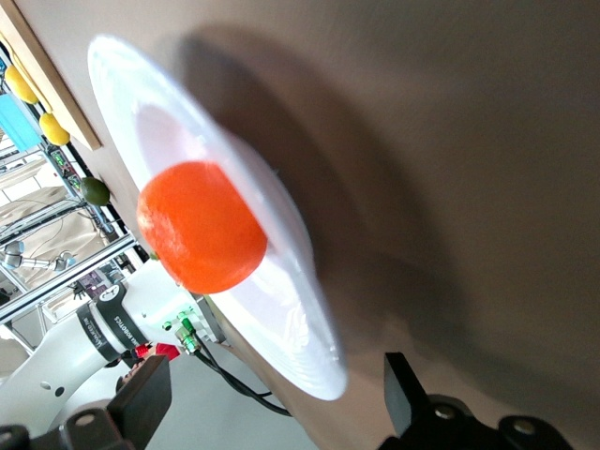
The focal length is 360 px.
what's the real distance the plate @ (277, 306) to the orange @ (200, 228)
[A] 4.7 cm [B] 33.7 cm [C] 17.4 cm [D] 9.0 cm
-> [D] 9.0 cm
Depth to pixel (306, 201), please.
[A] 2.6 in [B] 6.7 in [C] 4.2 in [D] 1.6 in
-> [B] 6.7 in
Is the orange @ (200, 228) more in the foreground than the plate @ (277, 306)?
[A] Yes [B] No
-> [A] Yes
